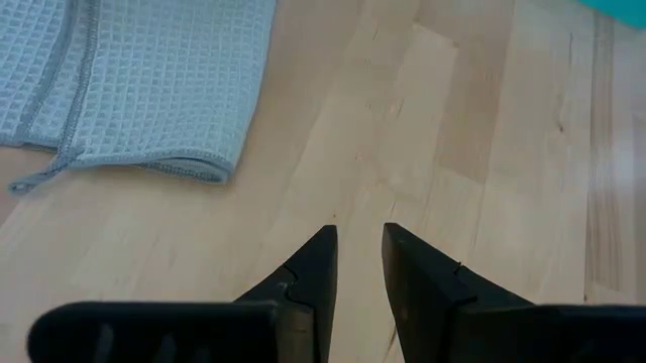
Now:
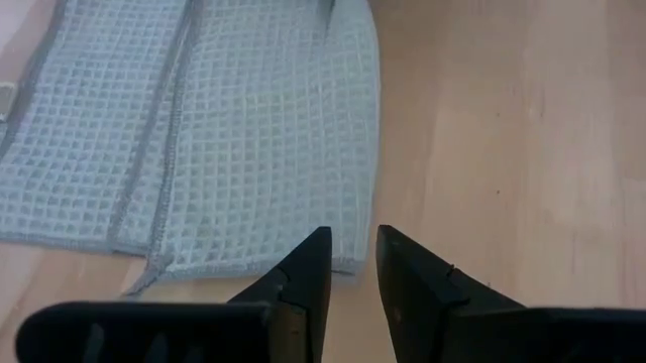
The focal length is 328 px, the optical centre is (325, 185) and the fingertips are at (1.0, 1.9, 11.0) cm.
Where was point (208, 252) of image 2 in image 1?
[114, 147]
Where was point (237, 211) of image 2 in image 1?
[141, 119]
